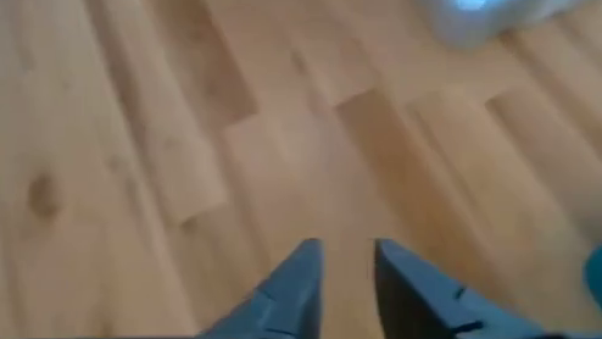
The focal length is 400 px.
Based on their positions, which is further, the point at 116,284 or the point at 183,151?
the point at 183,151

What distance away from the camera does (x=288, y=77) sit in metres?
0.285

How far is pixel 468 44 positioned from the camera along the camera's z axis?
0.931 feet

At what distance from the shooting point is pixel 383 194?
0.802 ft

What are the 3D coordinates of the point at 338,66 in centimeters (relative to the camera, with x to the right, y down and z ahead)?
(2.7, -7.3, 28.5)

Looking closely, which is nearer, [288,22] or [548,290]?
[548,290]

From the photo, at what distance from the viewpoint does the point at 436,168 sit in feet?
0.816

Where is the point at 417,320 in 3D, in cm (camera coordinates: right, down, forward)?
(2.1, 2.8, 7.1)

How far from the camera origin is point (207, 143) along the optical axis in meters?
0.268

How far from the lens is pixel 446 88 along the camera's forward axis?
272 mm

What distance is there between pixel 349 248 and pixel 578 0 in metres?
0.251

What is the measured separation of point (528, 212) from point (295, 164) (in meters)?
0.146

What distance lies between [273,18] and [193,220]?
164 millimetres

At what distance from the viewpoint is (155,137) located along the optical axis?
0.893 feet

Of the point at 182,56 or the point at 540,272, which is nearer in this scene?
the point at 540,272

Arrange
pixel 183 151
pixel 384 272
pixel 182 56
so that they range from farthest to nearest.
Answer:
1. pixel 182 56
2. pixel 183 151
3. pixel 384 272

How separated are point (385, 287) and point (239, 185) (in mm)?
175

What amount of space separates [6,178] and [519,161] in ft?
1.098

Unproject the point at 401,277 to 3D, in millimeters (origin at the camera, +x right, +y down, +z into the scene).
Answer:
(20, 22, 78)

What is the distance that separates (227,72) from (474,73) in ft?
0.574

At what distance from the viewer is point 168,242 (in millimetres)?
242

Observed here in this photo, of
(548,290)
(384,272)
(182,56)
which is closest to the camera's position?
(384,272)

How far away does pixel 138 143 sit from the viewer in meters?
0.271
